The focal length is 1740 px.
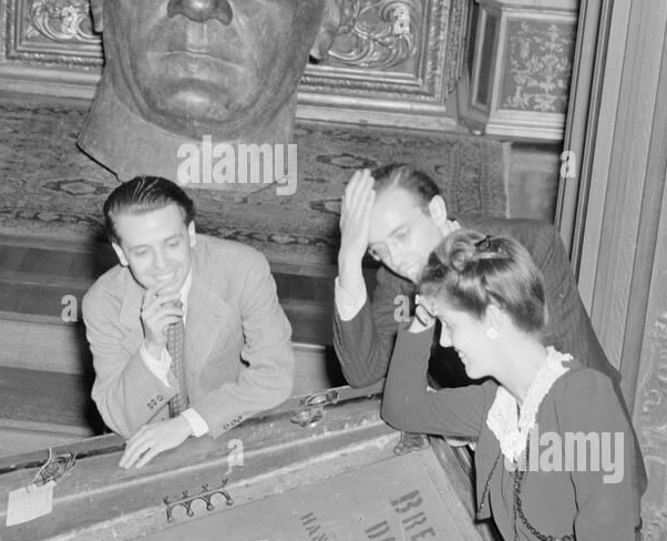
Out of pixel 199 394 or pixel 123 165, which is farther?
pixel 123 165

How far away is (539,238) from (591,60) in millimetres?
805

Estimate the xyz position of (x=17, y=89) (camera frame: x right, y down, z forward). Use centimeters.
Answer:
(-130, -75, 709)

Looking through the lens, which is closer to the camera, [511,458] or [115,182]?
[511,458]

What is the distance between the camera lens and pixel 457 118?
7.17m

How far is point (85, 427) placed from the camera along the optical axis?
515cm

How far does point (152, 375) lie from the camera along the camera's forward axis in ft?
12.6

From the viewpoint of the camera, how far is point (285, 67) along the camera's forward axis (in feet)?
20.4

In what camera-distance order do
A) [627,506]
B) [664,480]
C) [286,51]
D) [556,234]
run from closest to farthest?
1. [627,506]
2. [556,234]
3. [664,480]
4. [286,51]

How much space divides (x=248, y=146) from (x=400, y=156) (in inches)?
31.5

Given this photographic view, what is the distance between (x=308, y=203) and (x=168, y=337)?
8.28ft

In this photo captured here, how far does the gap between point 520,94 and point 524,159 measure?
0.30m

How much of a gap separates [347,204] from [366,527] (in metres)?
0.68

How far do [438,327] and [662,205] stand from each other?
76cm

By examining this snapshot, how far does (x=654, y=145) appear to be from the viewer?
169 inches

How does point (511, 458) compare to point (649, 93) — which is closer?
point (511, 458)

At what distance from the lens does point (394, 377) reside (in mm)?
3687

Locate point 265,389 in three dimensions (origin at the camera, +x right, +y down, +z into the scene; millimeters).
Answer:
(-152, 264, 3863)

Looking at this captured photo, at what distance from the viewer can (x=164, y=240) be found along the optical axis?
3.56m

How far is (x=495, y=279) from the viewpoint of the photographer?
3.12 metres

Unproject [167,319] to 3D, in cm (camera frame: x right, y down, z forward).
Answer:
(-36, 11, 372)

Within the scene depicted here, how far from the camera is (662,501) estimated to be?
15.2ft

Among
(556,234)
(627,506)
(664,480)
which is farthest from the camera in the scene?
(664,480)
